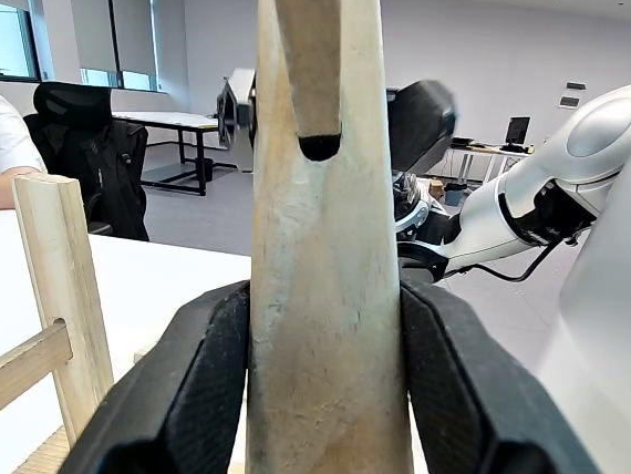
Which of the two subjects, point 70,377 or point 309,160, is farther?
point 70,377

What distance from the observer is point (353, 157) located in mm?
87

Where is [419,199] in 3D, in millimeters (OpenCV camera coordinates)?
(97, -34, 320)

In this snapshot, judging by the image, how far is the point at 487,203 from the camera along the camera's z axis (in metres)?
0.330

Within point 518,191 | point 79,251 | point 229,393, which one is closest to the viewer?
point 229,393

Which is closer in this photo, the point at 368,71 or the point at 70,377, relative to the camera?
the point at 368,71

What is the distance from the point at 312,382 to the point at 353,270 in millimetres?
29

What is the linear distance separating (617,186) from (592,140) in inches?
1.61

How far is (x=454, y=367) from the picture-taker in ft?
0.189

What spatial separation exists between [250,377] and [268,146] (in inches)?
2.27

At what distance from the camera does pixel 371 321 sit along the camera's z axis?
0.079 meters

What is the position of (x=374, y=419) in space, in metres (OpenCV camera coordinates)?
(0.014, 0.043, 0.075)

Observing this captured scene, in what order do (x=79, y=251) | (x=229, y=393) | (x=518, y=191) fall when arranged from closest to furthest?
(x=229, y=393) → (x=79, y=251) → (x=518, y=191)

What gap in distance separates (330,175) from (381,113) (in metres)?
0.023

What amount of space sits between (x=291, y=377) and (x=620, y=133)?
0.297 meters

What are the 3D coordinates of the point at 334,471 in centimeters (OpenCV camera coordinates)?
(0.5, 5.5, 7.5)

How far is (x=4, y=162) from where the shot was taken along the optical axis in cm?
79.4

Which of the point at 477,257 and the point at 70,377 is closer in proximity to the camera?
the point at 70,377

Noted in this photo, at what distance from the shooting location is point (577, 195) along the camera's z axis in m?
0.272

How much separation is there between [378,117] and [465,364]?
0.210ft

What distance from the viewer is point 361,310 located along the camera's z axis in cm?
7.9

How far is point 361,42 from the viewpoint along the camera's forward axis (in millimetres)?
97

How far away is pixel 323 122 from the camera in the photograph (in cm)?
7.9
